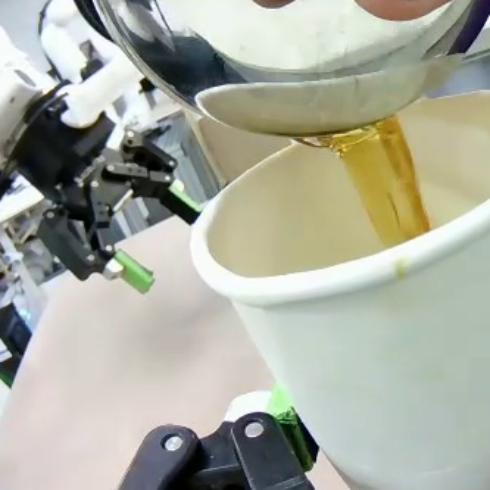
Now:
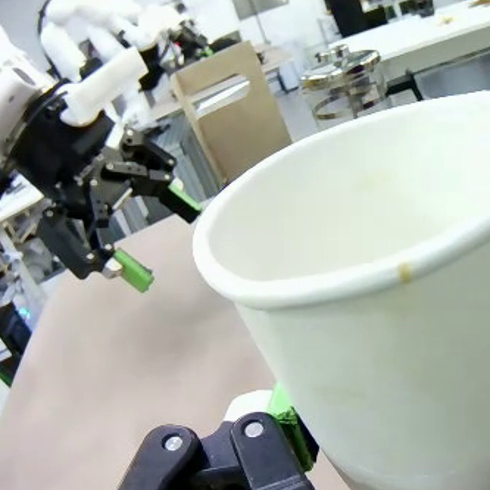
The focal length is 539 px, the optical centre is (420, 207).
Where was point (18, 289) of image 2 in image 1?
[18, 290]
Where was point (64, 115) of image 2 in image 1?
[64, 116]
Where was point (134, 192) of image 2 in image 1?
[135, 193]
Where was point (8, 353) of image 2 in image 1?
[8, 354]
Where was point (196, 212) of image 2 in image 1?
[196, 213]
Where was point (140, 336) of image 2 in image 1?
[141, 337]
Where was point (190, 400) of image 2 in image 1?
[191, 401]
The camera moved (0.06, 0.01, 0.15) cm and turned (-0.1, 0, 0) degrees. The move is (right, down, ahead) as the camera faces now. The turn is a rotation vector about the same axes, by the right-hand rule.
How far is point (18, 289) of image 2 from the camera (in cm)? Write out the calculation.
In image 1: (18, 290)
Lens distortion: too large to triangulate
Depth ~ 191.3 cm
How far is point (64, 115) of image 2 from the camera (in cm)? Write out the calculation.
In image 1: (64, 116)
Lens distortion: too large to triangulate
Depth ~ 33.8 cm
